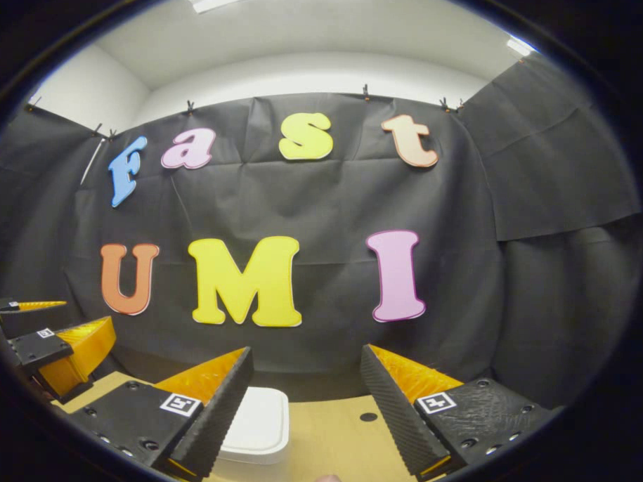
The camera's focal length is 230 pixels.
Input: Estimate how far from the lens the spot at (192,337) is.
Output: 21.9 in
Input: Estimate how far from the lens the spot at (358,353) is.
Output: 23.4 in
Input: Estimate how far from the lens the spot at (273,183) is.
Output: 27.6 in
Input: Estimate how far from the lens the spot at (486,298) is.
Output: 23.1 in
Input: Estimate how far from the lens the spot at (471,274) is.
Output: 24.3 in
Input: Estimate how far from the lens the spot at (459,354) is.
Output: 22.6 in
